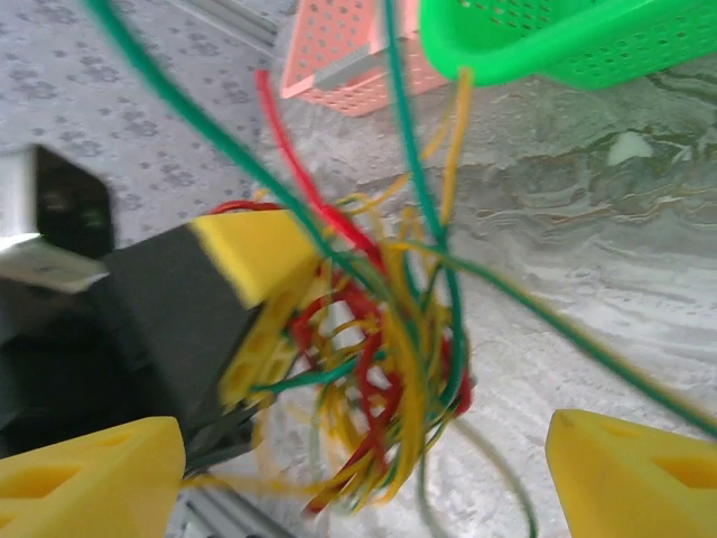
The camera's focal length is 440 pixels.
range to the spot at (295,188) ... 0.542 metres
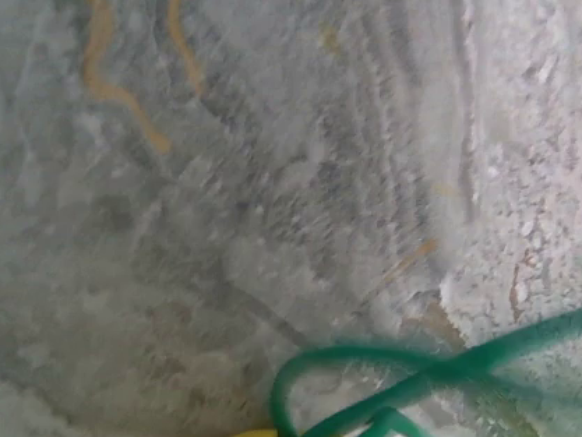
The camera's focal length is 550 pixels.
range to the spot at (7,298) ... 0.065 metres
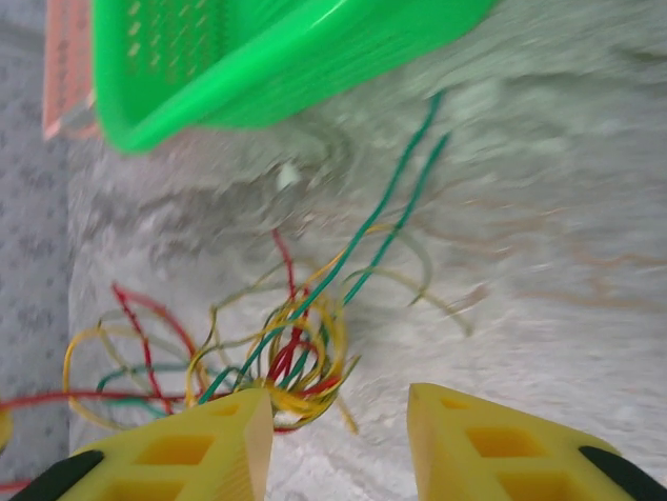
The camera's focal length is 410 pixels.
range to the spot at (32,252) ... 0.657 metres
